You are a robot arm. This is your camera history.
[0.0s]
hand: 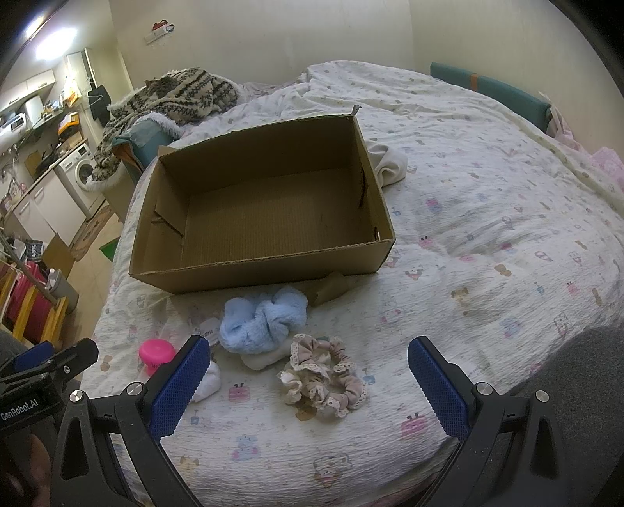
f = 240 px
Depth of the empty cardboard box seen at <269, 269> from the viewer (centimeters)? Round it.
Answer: approximately 23 cm
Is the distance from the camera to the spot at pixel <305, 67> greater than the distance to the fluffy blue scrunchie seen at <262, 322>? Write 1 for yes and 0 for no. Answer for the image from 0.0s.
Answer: 1
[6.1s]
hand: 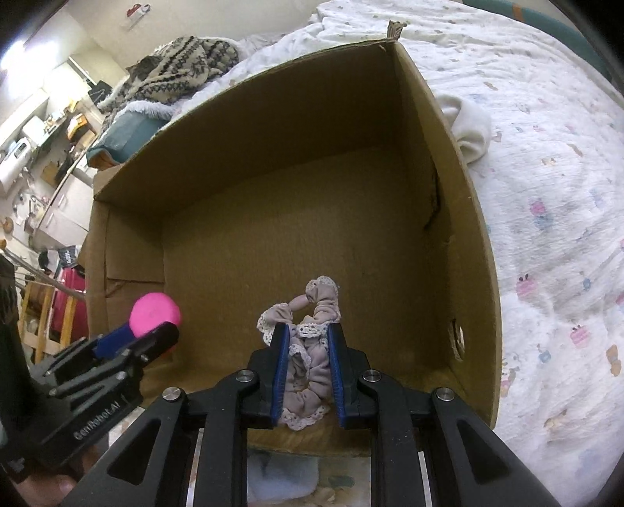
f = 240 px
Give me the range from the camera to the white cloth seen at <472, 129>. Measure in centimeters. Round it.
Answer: approximately 14 cm
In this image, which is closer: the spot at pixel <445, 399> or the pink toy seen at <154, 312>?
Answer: the spot at pixel <445, 399>
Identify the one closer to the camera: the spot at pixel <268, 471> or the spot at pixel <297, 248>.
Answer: the spot at pixel <268, 471>
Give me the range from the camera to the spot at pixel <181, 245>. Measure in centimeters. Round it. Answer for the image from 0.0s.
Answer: approximately 33 cm
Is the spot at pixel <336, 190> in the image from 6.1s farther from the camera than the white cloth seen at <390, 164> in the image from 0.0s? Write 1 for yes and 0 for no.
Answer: 0
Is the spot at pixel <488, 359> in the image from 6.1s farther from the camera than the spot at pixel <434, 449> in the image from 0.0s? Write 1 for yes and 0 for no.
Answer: 0
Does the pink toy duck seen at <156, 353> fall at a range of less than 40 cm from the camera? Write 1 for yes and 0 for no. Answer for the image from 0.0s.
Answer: 1
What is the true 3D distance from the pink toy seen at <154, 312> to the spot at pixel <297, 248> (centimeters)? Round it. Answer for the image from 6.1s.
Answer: approximately 13 cm
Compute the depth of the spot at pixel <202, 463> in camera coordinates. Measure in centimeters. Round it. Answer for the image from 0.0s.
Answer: approximately 14 cm
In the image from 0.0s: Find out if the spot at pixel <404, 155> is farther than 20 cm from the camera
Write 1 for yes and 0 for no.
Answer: 1
